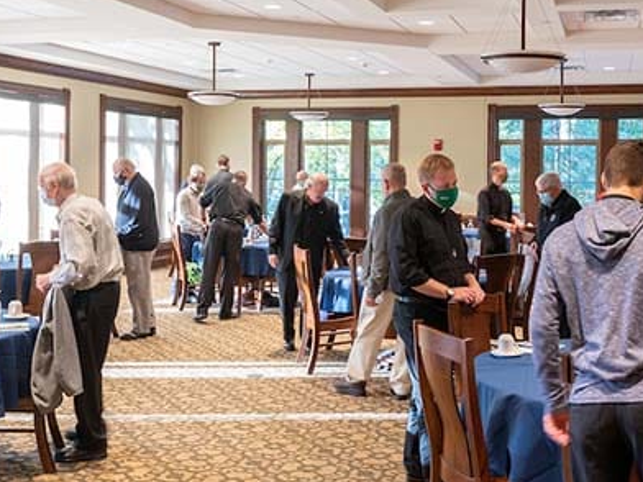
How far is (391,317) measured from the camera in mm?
6859

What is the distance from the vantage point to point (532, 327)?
9.41 ft

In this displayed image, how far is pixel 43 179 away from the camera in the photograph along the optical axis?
5.19 metres

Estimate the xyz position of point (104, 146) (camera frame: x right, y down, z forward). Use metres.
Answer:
(-3.10, -1.34, 14.76)

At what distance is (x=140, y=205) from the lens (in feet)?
28.7

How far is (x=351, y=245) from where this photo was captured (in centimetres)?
951

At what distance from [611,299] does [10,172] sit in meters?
11.4

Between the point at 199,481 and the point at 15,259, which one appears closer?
the point at 199,481

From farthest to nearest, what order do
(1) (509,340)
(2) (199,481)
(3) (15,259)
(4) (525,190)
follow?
(4) (525,190) → (3) (15,259) → (2) (199,481) → (1) (509,340)

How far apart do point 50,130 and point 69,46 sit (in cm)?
154

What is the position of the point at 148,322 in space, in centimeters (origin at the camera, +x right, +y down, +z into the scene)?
(-155, 73, 924)

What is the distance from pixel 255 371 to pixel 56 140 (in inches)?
281

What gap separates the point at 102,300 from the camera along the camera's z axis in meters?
5.23

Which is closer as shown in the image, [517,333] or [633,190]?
[633,190]

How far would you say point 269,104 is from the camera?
1770 cm

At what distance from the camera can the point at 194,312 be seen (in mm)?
11082

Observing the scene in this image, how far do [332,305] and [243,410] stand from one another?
1650 mm

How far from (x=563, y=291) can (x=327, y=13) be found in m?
7.39

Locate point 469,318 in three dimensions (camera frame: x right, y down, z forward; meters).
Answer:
(0.65, 0.34, 4.47)

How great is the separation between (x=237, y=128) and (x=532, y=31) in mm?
8171

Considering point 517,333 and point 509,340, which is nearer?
point 509,340

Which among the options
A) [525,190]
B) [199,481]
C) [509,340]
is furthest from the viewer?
[525,190]

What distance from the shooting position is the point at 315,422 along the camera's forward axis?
6.15m
